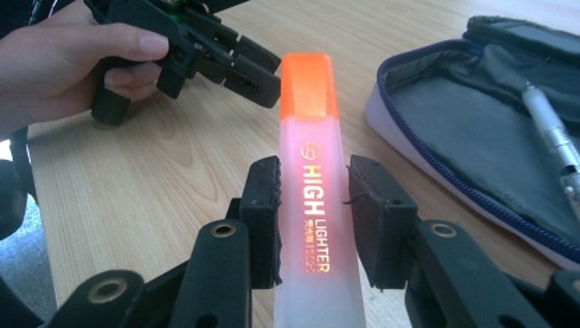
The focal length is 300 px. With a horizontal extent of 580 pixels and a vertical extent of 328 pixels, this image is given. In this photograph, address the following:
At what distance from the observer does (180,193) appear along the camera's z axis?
202 mm

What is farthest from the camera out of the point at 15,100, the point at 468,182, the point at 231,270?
the point at 15,100

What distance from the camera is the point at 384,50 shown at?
0.979 feet

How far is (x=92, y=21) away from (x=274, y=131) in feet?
0.449

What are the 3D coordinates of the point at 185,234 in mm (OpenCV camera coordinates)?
(-63, 43, 182)

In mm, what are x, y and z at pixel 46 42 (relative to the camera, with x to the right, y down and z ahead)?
(-146, -73, 179)

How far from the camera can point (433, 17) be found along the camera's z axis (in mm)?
336

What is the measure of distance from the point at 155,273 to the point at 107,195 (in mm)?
74

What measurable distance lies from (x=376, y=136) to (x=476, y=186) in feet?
0.248

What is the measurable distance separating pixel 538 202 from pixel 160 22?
0.782 feet

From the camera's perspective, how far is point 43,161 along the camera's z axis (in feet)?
0.763

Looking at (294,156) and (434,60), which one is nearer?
(294,156)

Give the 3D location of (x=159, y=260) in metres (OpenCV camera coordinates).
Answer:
(-0.075, 0.055, 0.172)

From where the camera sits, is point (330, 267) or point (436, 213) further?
point (436, 213)

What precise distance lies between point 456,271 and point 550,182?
17.3 cm

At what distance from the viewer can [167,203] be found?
0.650ft

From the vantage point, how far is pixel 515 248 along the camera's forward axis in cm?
16.2

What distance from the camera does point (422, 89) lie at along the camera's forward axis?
9.32 inches

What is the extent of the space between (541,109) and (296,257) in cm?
20.6

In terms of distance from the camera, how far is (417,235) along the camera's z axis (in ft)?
0.228

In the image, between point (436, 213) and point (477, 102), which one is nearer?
point (436, 213)

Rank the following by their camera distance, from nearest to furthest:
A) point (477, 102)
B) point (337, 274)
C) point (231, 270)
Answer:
1. point (231, 270)
2. point (337, 274)
3. point (477, 102)

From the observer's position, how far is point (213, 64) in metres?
0.189
